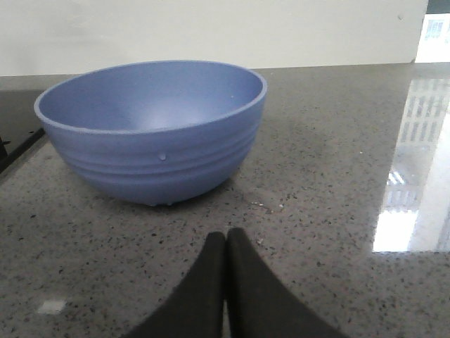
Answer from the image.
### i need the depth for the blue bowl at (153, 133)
The blue bowl at (153, 133) sits about 17.0 centimeters away.

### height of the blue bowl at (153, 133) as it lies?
Its top is 7.6 centimeters up.

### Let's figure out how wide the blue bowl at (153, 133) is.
It's about 12.1 centimeters across.

